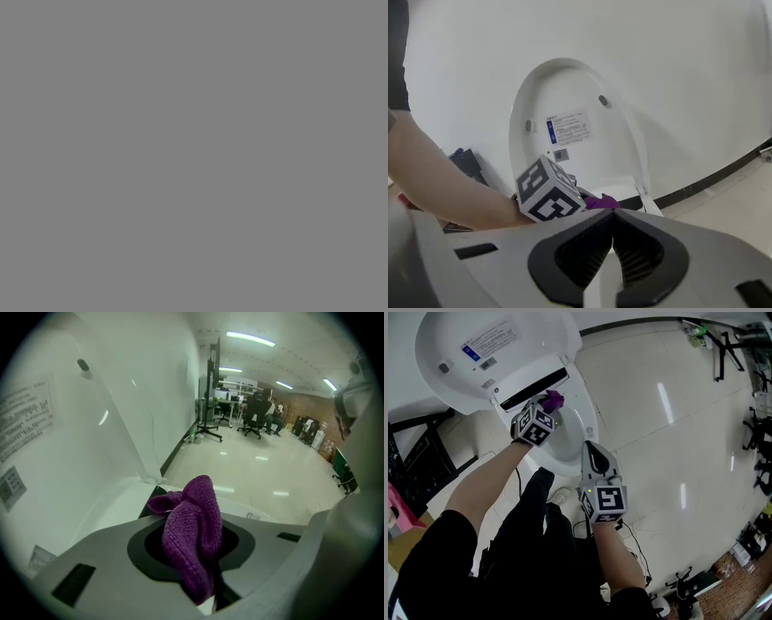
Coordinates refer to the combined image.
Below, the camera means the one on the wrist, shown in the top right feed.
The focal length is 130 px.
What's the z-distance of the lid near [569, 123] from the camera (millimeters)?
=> 438 mm.
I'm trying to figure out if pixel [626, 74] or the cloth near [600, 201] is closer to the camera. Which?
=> The cloth near [600, 201].
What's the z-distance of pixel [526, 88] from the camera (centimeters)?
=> 40.2 cm.
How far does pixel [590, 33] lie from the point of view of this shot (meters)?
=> 0.434 m.
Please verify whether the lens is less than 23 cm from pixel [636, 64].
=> No.
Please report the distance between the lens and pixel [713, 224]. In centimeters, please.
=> 50.8 cm.
